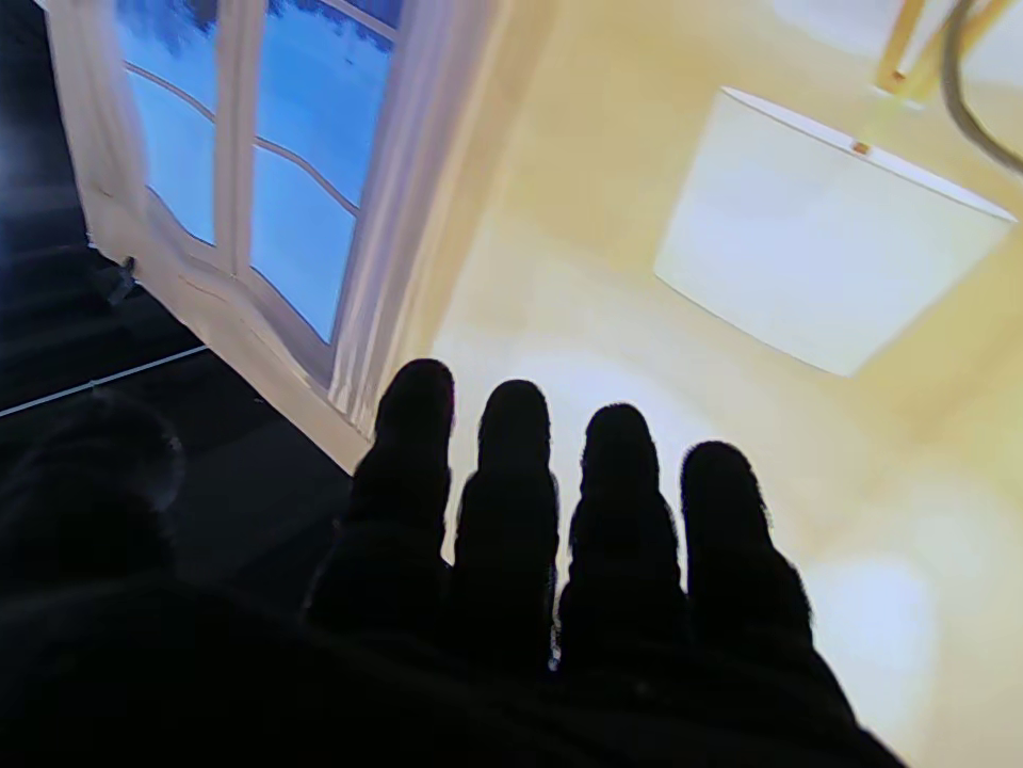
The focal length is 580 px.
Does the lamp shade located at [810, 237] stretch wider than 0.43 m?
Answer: no
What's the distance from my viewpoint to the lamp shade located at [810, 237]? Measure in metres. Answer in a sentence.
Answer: The lamp shade located at [810, 237] sits about 0.48 m away.
